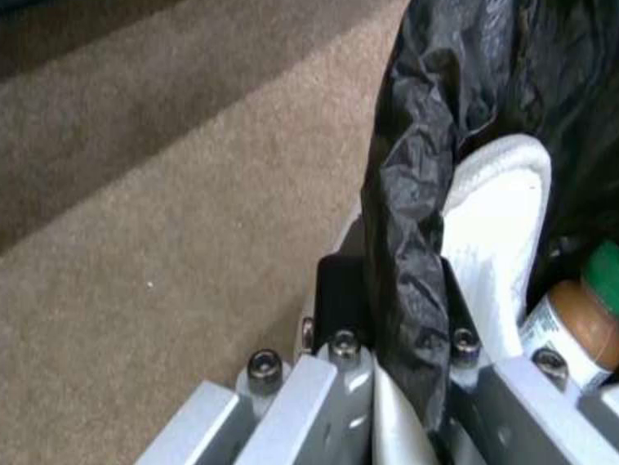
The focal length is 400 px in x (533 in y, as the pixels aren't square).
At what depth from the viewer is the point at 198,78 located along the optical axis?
0.463 m

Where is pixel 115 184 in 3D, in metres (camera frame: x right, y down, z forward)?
(-0.187, -0.035, 0.402)

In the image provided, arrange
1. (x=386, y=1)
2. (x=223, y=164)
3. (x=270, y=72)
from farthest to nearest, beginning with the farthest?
(x=386, y=1) → (x=270, y=72) → (x=223, y=164)

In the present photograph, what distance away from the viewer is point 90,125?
0.416m

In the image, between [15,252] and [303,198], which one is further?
[303,198]

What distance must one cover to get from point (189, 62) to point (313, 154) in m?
0.160

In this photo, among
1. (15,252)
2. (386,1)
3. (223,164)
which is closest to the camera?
(15,252)

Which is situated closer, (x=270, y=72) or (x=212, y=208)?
(x=212, y=208)

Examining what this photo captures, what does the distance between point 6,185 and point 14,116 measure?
5.6 centimetres

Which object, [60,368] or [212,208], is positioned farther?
[212,208]

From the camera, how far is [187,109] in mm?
448

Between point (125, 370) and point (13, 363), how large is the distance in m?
0.082

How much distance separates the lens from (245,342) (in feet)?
1.254

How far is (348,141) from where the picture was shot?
489 mm

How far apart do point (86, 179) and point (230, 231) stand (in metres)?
0.138

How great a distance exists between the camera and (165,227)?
0.400 m

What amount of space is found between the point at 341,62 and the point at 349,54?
0.017 metres

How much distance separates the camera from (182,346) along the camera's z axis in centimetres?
36.8

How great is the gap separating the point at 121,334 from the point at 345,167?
0.270 meters

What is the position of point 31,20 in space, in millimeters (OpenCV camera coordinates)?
(-285, -163, 435)

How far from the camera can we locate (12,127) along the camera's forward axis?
396 mm

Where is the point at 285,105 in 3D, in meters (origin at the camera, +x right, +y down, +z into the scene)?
(-0.028, -0.113, 0.483)

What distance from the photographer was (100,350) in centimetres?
35.2
